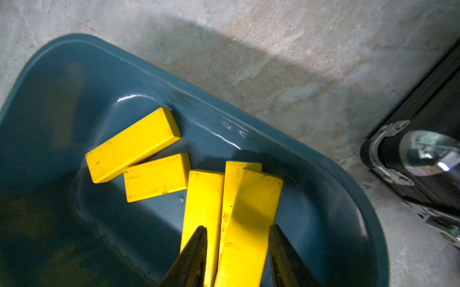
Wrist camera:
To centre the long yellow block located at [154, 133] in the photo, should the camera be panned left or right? left
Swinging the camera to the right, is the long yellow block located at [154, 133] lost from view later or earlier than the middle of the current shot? earlier
